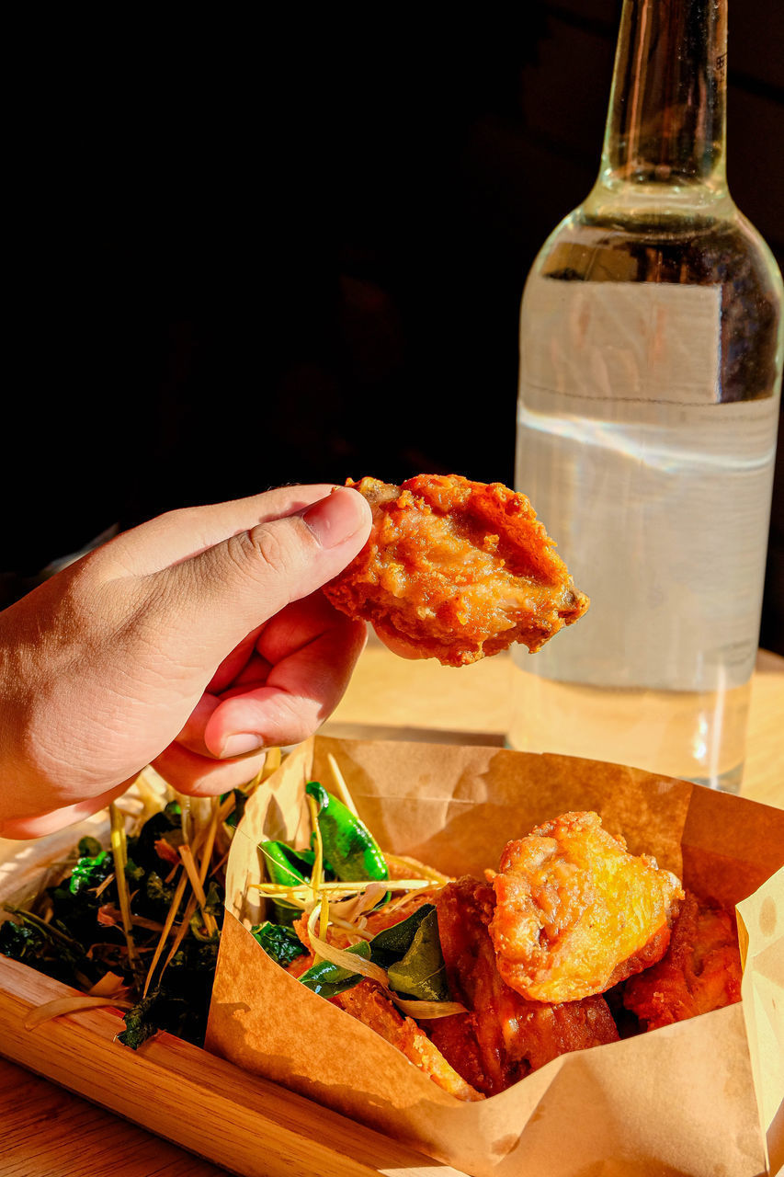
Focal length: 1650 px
Is the white bottle label more remote from the camera than the shredded vegetable strand near (378, 976)? (yes/no) Answer: Yes
Is the separation between the piece of fried chicken near (456, 571) and the camera under 900 millimeters? (yes/no) Answer: Yes
What's the depth of the spot at pixel (422, 582) in this frame? Answer: 452 millimeters
The spot at pixel (457, 604) closer than the spot at pixel (672, 734)? (yes/no) Answer: Yes
Tell me the distance between the camera and the spot at pixel (39, 936). Answer: 486 millimeters
Estimate the distance that separates the piece of fried chicken near (456, 571) and the spot at pixel (457, 604). Answer: 12 millimeters
